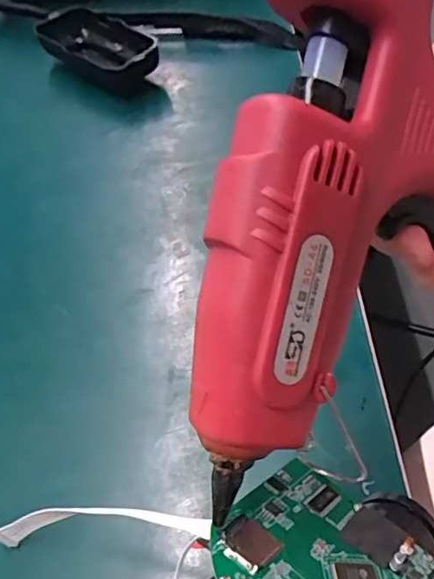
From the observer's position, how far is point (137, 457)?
11.07 inches

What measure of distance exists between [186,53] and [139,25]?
44mm

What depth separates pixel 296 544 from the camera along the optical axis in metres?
0.169

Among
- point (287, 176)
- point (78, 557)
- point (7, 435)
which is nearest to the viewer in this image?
point (287, 176)

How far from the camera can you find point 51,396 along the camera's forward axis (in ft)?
1.020

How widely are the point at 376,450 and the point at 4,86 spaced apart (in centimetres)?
44.6

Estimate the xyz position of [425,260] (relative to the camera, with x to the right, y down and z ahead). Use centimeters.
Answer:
(7.0, -1.0, 18.4)

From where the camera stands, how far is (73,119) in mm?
491

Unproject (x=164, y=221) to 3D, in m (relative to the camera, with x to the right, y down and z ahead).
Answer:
(-0.033, -0.041, 0.396)

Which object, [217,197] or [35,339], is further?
[35,339]

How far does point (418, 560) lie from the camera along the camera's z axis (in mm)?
171

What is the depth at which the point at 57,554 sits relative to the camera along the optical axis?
254 mm

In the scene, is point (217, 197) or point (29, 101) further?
point (29, 101)

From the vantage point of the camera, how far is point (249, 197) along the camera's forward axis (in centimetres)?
15.1

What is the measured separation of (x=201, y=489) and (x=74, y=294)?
15.4 cm

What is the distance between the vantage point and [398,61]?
0.160 meters

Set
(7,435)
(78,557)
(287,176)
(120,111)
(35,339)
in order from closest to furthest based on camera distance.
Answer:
(287,176) < (78,557) < (7,435) < (35,339) < (120,111)

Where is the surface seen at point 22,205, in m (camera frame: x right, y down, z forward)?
(-0.129, -0.052, 0.426)

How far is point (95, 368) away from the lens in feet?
1.051

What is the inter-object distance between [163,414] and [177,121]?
25.6 cm

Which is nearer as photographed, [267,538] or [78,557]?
[267,538]

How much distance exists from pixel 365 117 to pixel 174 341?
0.634 feet

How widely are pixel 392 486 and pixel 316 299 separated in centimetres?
14.4
